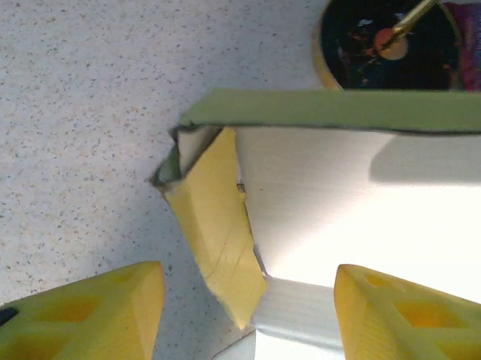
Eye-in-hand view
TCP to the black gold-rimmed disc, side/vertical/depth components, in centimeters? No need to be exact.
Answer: Right: 12 cm, up: 7 cm, forward: 30 cm
